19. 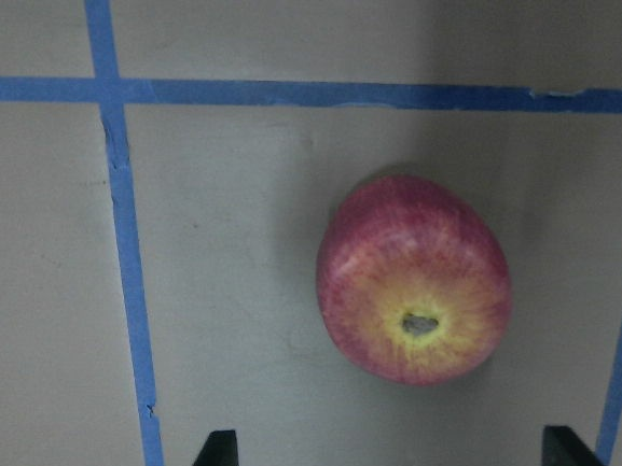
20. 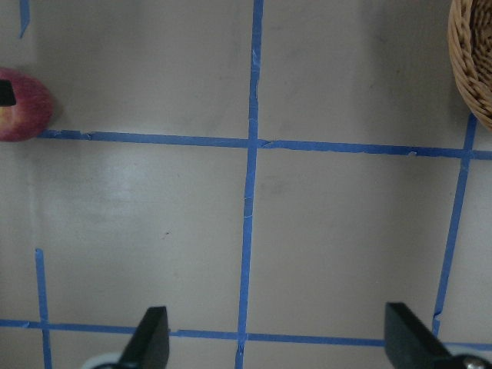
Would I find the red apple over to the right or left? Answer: left
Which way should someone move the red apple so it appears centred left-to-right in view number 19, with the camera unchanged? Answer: left
